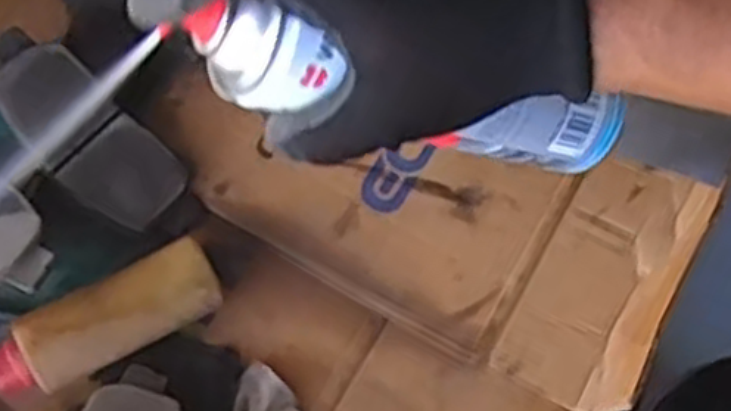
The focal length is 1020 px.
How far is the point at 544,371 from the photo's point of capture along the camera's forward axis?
1.877 feet

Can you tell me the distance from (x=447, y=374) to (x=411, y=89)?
24.2 centimetres

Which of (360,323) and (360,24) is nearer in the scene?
(360,24)

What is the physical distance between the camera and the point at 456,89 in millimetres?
389

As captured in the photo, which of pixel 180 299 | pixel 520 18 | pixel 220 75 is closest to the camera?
pixel 520 18

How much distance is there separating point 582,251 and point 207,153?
233 millimetres

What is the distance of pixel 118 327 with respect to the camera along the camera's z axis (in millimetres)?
549

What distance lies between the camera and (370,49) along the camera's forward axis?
14.98 inches

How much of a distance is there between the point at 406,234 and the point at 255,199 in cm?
9.3

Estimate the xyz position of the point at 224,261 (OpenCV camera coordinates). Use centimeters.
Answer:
(-8.2, 3.3, 60.0)

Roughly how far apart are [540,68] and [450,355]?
0.245m

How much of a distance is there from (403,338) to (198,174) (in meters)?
0.157

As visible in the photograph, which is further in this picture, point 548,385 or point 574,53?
point 548,385

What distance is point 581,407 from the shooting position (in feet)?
1.861

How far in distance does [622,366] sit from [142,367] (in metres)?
0.260

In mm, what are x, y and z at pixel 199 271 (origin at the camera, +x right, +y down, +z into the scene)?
(-89, 36, 555)

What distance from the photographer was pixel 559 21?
37.3 cm

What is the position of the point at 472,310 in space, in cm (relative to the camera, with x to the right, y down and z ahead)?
(6.2, 6.0, 58.5)

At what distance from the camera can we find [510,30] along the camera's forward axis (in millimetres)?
375

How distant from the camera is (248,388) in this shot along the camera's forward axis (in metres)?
0.567

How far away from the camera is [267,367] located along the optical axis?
1.881ft

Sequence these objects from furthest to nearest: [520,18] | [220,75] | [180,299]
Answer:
[180,299] → [220,75] → [520,18]

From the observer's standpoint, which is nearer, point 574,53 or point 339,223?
point 574,53
